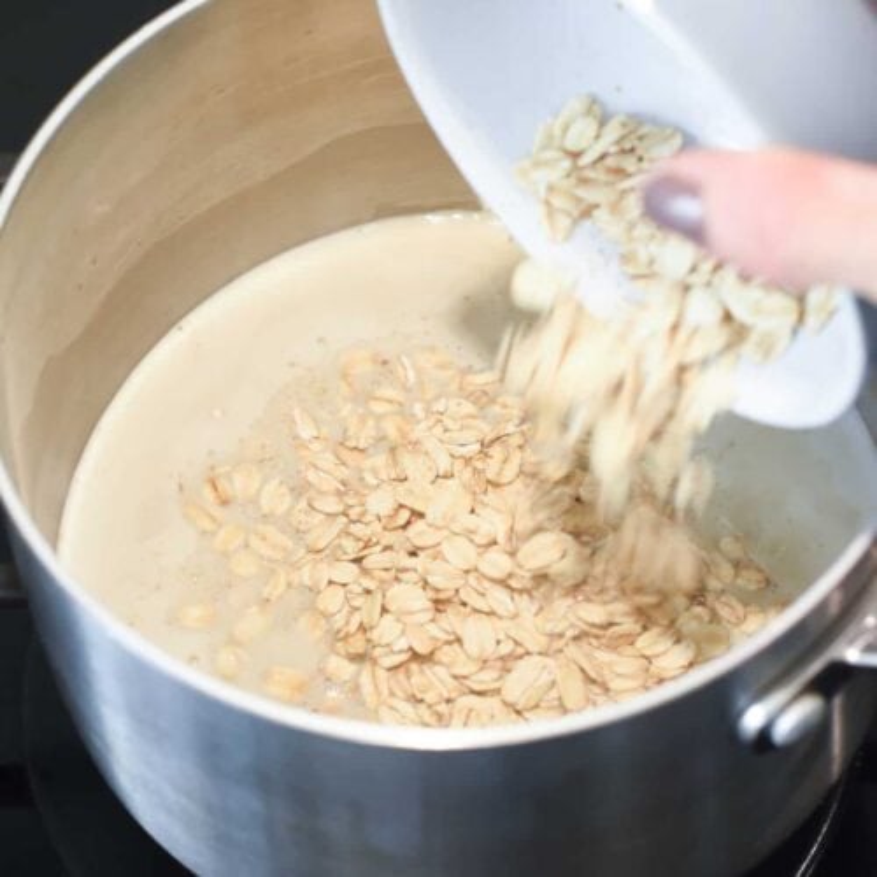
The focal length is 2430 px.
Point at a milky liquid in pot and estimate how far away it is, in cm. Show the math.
Position in the image: (255, 404)
Edge pixels: (93, 593), (444, 214)
Span in pixels = √((444 − 93)² + (593 − 214)²) = 517 px
True span ≈ 9.7 cm
Distance = focal length × true span / span in pixels = 2430 × 9.7 / 517 = 45.6 cm
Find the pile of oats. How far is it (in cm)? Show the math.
Position in the image: (456, 560)
Edge pixels: (188, 502), (756, 628)
Span in pixels = √((756 − 188)² + (628 − 502)²) = 582 px
True span ≈ 10.0 cm
Distance = focal length × true span / span in pixels = 2430 × 10.0 / 582 = 41.8 cm
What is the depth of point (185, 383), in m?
0.46
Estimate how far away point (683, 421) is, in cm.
39.5
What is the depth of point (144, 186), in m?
0.44
